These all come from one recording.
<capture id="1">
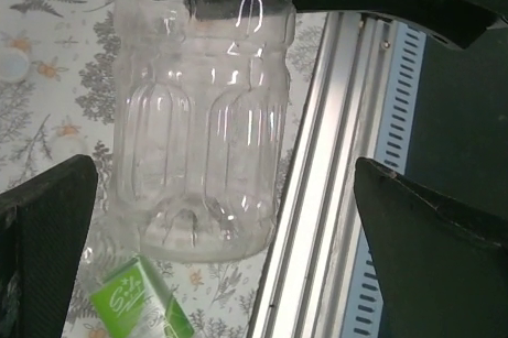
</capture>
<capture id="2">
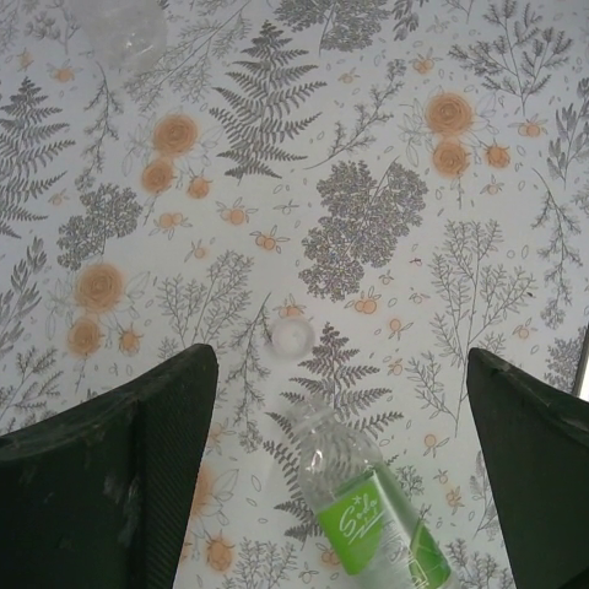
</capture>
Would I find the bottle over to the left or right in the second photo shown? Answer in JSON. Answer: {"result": "right"}
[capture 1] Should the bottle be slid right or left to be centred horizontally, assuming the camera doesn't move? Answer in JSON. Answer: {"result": "right"}
